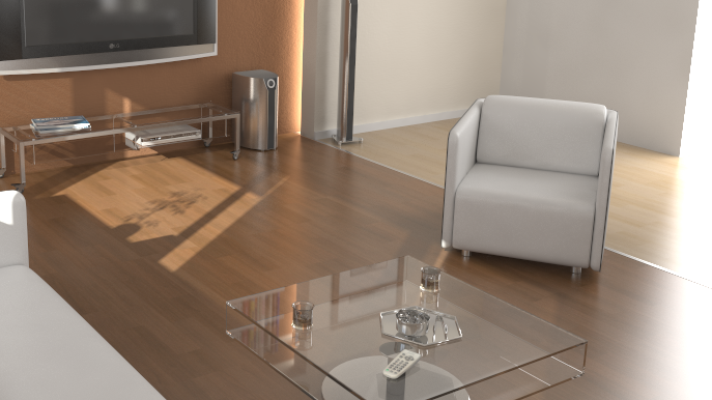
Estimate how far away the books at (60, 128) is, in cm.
581.0
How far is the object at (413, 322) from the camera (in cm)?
316.4
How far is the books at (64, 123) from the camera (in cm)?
580.4
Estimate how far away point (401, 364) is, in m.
2.917
